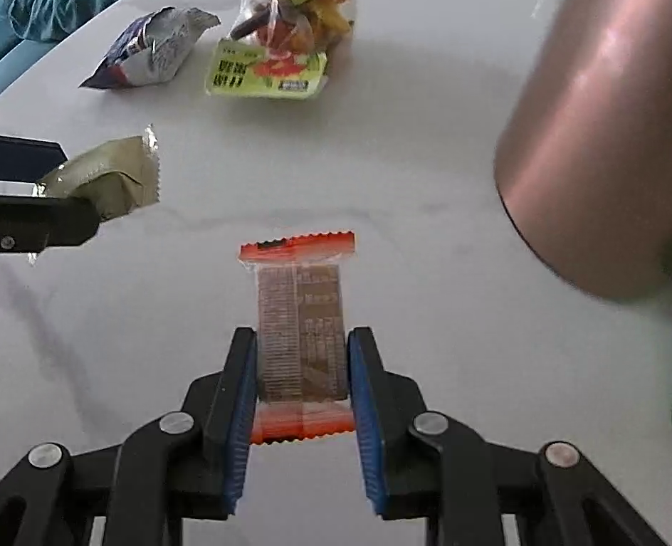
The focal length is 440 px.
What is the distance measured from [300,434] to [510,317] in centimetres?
13.3

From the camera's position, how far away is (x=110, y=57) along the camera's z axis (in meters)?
0.239

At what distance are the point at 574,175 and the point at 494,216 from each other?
0.060 m

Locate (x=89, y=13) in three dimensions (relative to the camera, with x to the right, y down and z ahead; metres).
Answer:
(-0.591, -0.616, 0.798)

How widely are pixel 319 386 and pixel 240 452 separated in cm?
3.6

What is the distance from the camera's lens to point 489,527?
56mm

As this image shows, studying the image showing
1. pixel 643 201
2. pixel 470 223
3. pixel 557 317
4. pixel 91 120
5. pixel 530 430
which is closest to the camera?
pixel 643 201

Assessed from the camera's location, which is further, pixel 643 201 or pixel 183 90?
pixel 183 90

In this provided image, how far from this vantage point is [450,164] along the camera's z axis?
246 millimetres

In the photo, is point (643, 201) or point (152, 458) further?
point (643, 201)

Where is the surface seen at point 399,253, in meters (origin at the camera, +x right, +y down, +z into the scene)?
(0.032, -0.009, 0.218)

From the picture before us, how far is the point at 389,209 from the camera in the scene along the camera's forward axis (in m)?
0.229

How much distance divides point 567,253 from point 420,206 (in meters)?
0.082

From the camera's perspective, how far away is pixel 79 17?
2.639 ft

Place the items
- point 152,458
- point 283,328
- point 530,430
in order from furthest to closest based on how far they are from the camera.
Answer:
point 530,430 > point 283,328 > point 152,458

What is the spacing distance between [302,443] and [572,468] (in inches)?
5.05

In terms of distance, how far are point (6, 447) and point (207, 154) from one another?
0.199 meters

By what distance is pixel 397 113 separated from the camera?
0.262m

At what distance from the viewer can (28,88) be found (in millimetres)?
269

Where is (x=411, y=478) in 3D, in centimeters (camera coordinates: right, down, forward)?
(1.4, 3.8, 7.4)

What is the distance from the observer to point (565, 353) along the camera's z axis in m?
0.197

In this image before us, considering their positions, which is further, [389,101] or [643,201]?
[389,101]

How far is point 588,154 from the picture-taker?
16.2 cm
